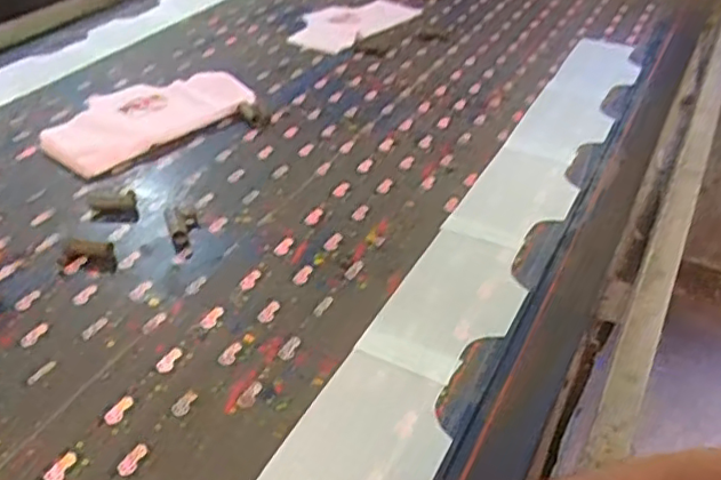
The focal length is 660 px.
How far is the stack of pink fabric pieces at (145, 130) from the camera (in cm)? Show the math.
Endpoints: (48, 157), (230, 73)
Real span ≈ 32.1 cm
Apparent span = √((230 - 48)² + (157 - 73)²) = 200 px
Distance = focal length × real span / apparent span = 660 × 32.1 / 200 = 105.9 cm
